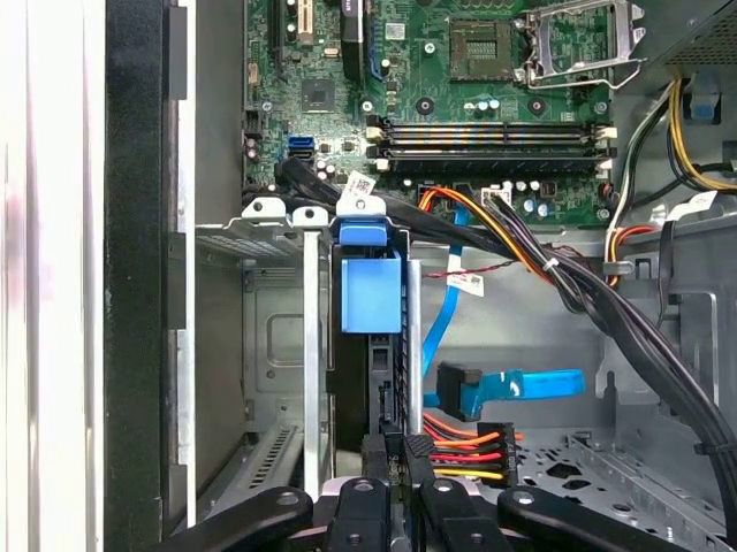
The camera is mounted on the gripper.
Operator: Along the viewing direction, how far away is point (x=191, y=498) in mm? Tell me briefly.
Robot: The z-distance from the camera to point (x=191, y=498) is 148 mm.
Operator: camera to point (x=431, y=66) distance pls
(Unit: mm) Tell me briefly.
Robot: Point (x=431, y=66) is at a depth of 304 mm.
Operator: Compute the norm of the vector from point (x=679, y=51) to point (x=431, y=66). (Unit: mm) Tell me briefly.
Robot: Going straight from point (x=679, y=51) to point (x=431, y=66) covers 144 mm.
